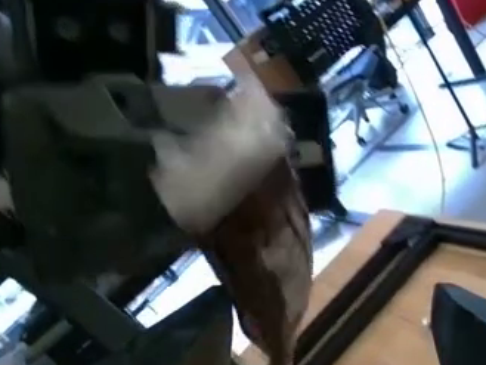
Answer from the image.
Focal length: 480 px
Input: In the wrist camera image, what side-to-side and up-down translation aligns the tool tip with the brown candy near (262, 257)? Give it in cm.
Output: 1.8 cm to the left, 0.9 cm up
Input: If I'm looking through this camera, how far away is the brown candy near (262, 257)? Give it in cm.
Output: 11.1 cm
